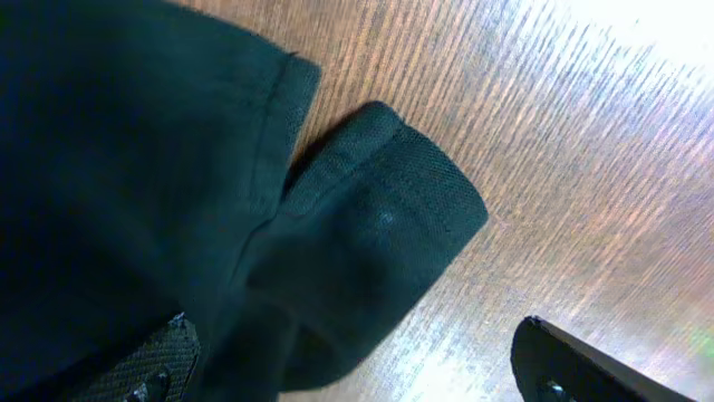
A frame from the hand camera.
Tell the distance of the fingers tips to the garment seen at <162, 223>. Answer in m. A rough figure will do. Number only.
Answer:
0.07
